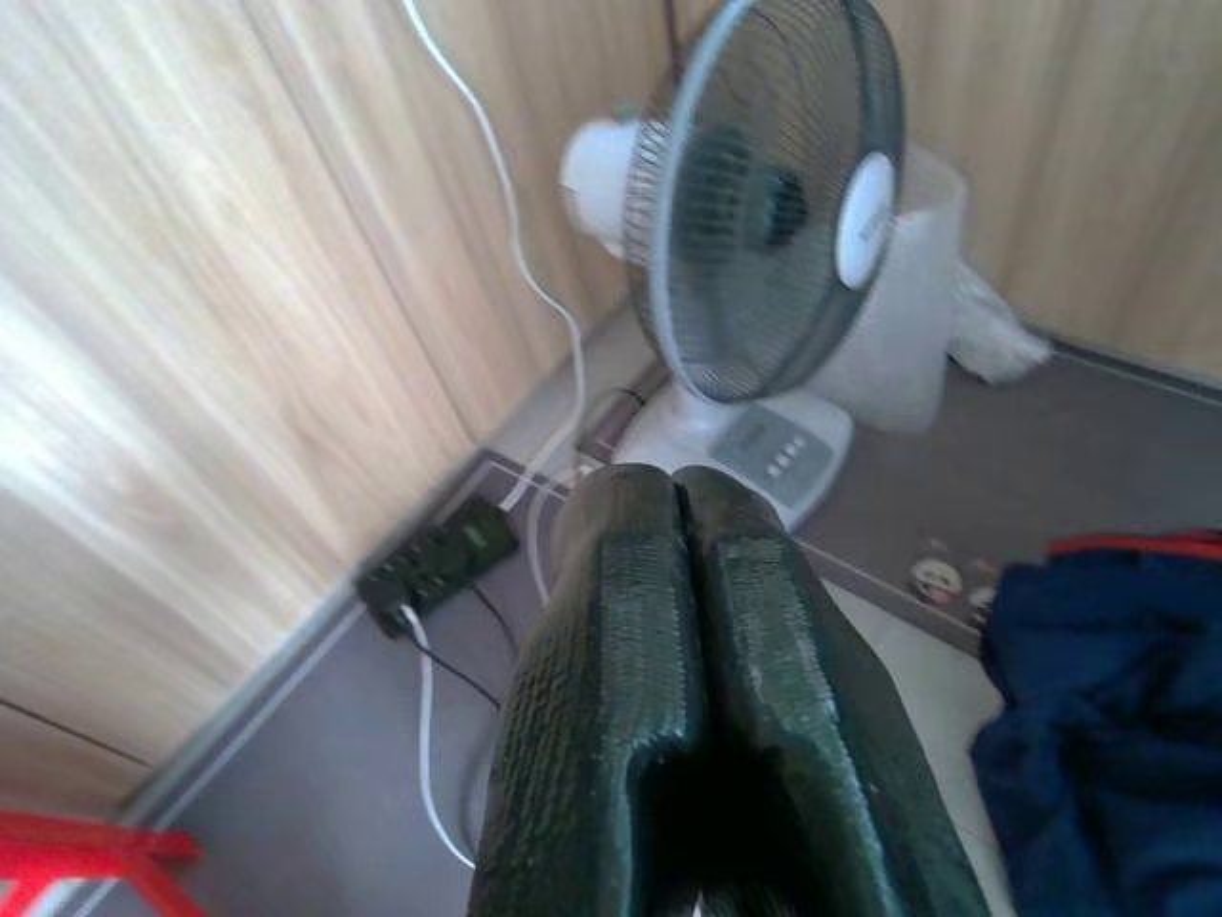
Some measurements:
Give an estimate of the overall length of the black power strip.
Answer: 0.198 meters
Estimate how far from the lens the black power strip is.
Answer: 0.940 meters
